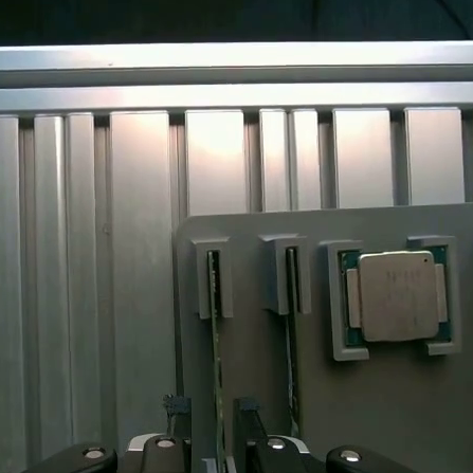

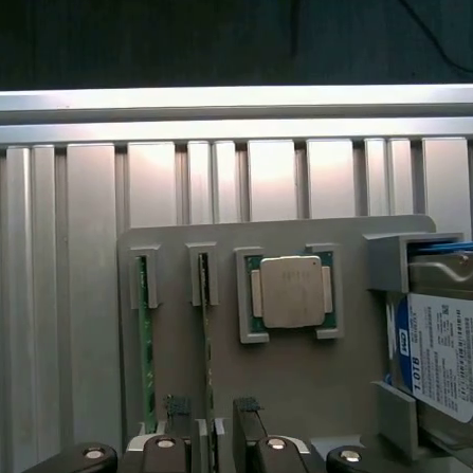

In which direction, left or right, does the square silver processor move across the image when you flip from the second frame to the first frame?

right

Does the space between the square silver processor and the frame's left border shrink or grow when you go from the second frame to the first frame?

grow

